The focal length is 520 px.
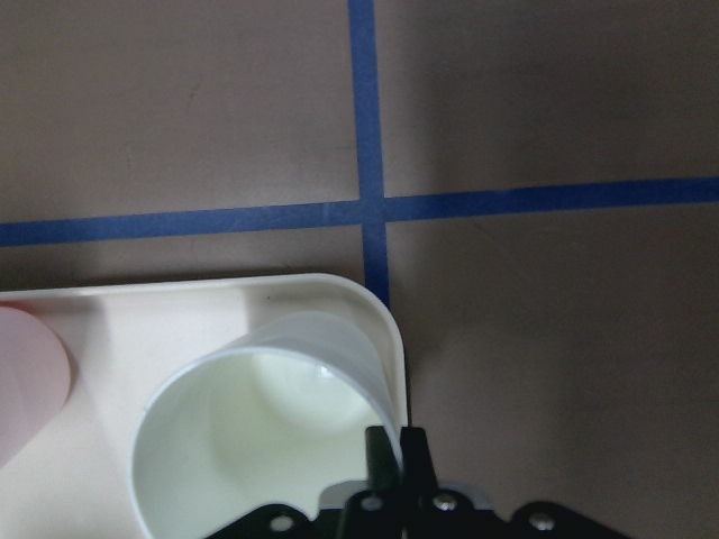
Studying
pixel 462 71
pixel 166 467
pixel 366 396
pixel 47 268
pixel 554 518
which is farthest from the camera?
pixel 47 268

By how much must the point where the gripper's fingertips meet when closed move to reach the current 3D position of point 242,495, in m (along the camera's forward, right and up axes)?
(0.033, -0.057, -0.026)

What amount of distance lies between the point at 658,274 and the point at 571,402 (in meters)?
0.064

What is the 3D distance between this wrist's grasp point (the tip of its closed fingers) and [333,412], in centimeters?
7.1

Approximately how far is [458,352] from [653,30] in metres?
0.146

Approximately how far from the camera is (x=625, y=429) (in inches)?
8.76

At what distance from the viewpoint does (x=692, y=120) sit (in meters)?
0.202

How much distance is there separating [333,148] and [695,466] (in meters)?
0.206

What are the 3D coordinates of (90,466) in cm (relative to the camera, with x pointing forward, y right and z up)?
(23.5, -12.3, -8.8)

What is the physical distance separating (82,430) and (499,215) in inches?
8.05

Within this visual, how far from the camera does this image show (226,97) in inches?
8.21

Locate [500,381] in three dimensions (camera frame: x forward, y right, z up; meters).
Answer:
(0.222, 0.059, -0.047)

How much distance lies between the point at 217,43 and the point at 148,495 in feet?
0.544

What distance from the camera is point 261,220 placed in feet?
0.708

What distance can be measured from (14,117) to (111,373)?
0.374 feet

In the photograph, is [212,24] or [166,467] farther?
[212,24]

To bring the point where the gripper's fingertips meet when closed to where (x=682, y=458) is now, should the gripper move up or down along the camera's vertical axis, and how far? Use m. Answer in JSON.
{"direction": "down", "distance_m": 0.023}

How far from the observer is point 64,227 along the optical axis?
220mm

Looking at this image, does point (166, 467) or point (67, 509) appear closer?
point (166, 467)

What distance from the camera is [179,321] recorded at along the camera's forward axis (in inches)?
8.72

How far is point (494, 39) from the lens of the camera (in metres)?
0.200

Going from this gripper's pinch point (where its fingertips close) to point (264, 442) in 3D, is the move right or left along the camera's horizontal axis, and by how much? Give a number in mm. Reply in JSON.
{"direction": "left", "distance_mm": 53}

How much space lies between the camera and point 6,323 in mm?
202

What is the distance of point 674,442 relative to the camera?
222mm

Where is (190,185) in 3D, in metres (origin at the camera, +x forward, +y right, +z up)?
(0.215, -0.071, 0.035)

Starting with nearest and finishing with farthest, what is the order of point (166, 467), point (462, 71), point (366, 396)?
point (366, 396)
point (166, 467)
point (462, 71)

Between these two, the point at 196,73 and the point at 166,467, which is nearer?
the point at 166,467
